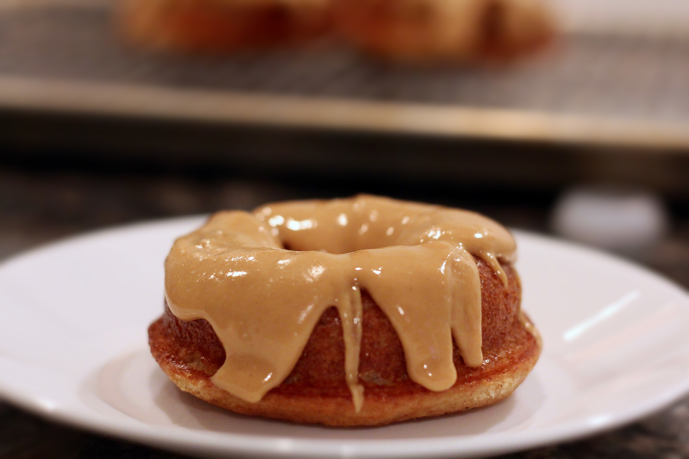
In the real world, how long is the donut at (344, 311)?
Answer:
80 millimeters
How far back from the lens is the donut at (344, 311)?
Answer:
258 millimeters
